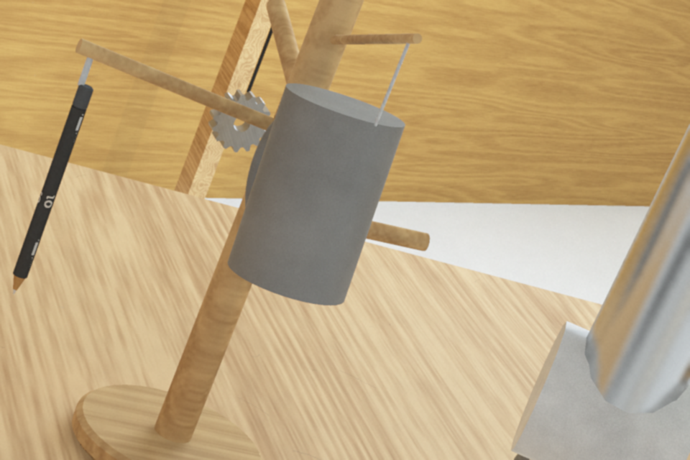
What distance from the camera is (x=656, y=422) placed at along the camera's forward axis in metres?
0.938

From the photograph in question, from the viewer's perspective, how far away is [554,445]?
94.8 cm

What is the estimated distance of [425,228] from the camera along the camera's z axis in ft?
16.690

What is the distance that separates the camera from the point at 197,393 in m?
1.070

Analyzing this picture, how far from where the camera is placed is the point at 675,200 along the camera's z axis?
890mm

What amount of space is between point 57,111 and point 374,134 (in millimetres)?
3241

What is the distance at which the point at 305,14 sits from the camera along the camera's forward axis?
4550mm

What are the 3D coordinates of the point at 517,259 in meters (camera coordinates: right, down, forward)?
(0.481, 0.083, 5.146)

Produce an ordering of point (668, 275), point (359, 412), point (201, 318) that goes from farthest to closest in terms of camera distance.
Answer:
1. point (359, 412)
2. point (201, 318)
3. point (668, 275)

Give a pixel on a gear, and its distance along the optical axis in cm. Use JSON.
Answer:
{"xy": [241, 132], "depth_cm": 110.8}

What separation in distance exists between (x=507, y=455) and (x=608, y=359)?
14.49 inches

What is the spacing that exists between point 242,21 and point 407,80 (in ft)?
3.429

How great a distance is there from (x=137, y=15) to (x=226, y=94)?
10.108 feet

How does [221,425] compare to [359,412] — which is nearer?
[221,425]

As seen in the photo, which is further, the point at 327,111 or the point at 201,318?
the point at 201,318

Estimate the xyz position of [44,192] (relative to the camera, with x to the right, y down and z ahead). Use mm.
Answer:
(-162, -20, 1000)

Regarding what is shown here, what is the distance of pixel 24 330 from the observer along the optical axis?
1179 mm

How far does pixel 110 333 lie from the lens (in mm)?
1226
